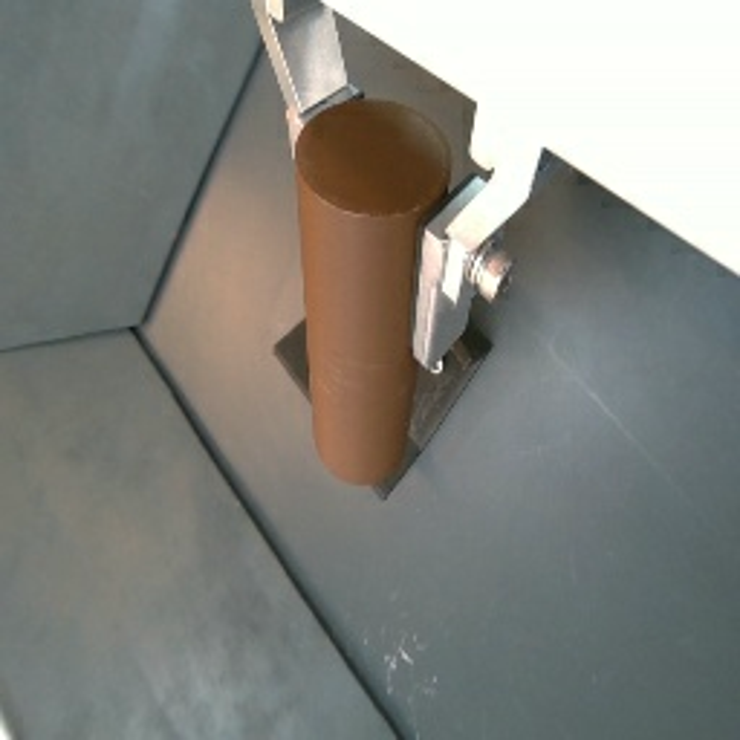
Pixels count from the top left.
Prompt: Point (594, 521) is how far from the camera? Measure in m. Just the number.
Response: 0.295

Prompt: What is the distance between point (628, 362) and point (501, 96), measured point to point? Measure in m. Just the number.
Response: 0.249

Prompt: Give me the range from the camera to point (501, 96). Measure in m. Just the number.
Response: 0.078

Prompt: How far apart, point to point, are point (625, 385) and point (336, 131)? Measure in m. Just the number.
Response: 0.240

